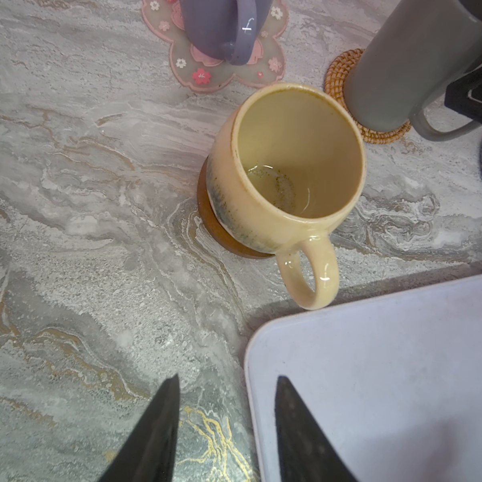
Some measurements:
<question>I need to line up with the tray at (430, 376). How far sideways (m)?</question>
<answer>Right 0.185 m</answer>
<question>What is the depth gap between the gripper fingertips and the tray at (430, 376), along the approach direction only (m)?</question>
<answer>0.103 m</answer>
